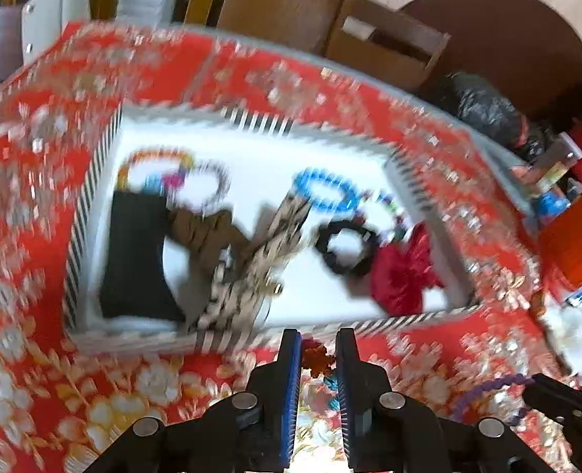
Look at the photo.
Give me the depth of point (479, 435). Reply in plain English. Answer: The depth is 5.6 centimetres.
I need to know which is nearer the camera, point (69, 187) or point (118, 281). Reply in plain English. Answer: It's point (118, 281).
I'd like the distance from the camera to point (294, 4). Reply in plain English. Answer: About 81.6 centimetres.
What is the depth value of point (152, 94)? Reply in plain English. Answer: I'd say 35.0 centimetres.
